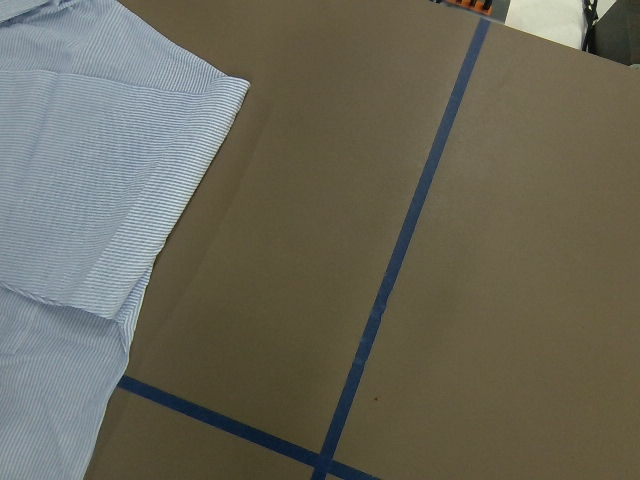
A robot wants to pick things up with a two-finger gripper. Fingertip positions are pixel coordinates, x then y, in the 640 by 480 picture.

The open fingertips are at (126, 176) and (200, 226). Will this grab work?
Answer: Yes

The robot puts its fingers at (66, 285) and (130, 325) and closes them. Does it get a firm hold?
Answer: No

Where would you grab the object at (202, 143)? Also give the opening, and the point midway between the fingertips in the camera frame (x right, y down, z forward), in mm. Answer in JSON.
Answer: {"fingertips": [[132, 176], [195, 222]], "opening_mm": 66, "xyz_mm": [-128, -32, 375]}

